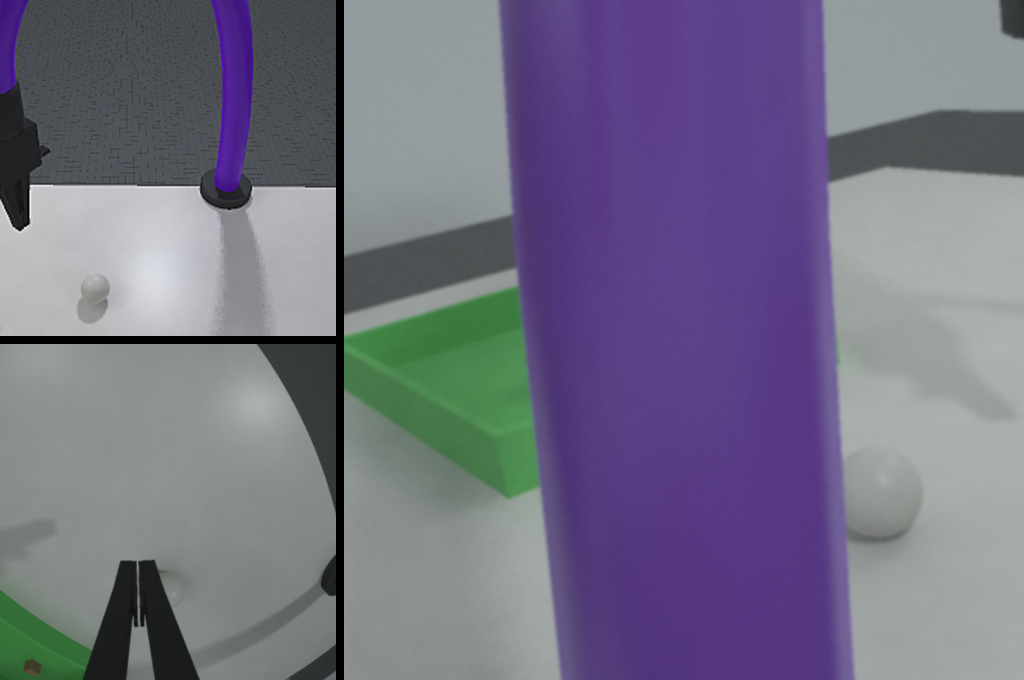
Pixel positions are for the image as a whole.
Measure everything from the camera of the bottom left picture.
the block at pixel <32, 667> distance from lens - 27.7 cm
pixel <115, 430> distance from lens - 18.2 cm
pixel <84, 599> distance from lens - 24.8 cm
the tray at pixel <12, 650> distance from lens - 27.9 cm
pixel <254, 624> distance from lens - 31.6 cm
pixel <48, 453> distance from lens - 17.9 cm
